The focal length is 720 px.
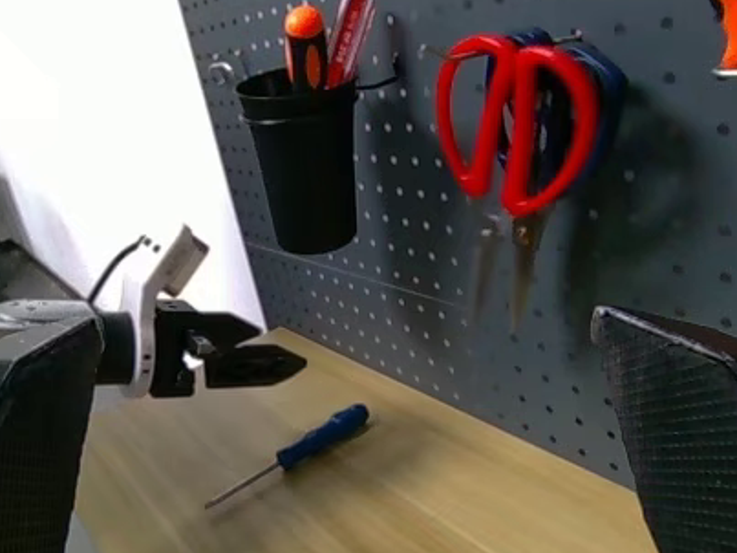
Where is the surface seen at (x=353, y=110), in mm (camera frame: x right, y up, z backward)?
(-11, 111, -490)

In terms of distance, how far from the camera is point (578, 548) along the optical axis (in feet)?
1.434

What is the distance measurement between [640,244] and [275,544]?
1.002 ft

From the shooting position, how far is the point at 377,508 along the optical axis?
505 millimetres

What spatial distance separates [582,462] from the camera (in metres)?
0.500

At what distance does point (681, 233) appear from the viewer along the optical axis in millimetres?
366

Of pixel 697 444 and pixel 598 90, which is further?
pixel 598 90

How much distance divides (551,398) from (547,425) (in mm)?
25

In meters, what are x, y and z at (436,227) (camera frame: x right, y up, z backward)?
(0.047, 0.034, -0.521)

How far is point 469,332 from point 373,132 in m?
0.162

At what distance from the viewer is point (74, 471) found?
0.086 m

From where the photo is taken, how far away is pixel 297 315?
2.526 feet

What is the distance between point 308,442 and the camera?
57.2 cm

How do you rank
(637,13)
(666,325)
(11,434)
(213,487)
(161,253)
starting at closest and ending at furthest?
(11,434) → (666,325) → (637,13) → (161,253) → (213,487)

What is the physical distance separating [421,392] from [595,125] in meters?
0.335

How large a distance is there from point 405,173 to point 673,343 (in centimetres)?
43.9

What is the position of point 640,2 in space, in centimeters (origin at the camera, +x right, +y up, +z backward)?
(12.0, 12.1, -33.5)

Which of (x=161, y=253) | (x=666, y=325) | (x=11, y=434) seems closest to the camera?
(x=11, y=434)

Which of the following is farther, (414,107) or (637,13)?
(414,107)

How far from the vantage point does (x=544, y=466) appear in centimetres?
51.3

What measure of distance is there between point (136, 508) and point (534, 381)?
1.073 ft

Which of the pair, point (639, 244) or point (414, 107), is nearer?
point (639, 244)

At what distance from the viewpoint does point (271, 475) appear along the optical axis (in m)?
0.566
